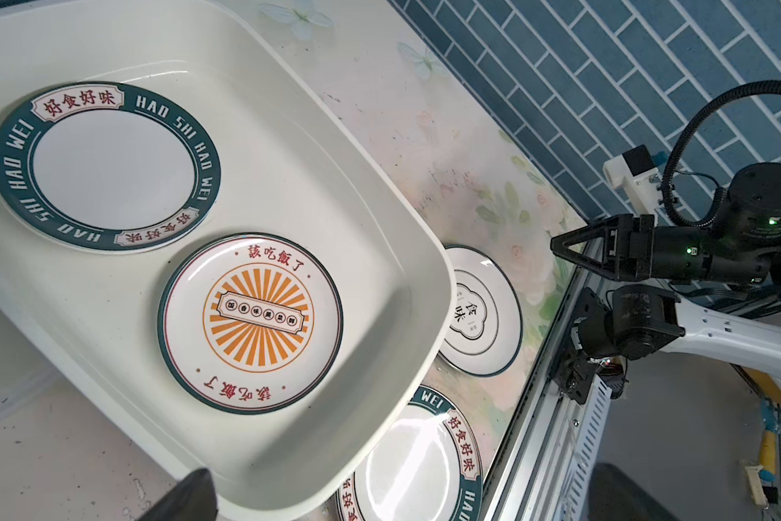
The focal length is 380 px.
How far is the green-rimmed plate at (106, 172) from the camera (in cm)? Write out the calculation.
Physical span ≈ 17.3 cm
Edge pixels: (105, 82), (105, 250)
Apparent span = 250 - 82 = 168 px
Distance = focal length * physical span / apparent span = 380 * 17.3 / 168 = 39.1 cm
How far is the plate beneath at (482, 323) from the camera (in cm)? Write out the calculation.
Physical span ≈ 17.4 cm
Edge pixels: (479, 376), (486, 256)
Apparent span = sqrt((486 - 479)^2 + (376 - 256)^2) = 120 px
Distance = focal length * physical span / apparent span = 380 * 17.4 / 120 = 55.1 cm
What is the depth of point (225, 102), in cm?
47.2
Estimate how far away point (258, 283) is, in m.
0.412
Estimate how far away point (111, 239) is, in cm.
35.3
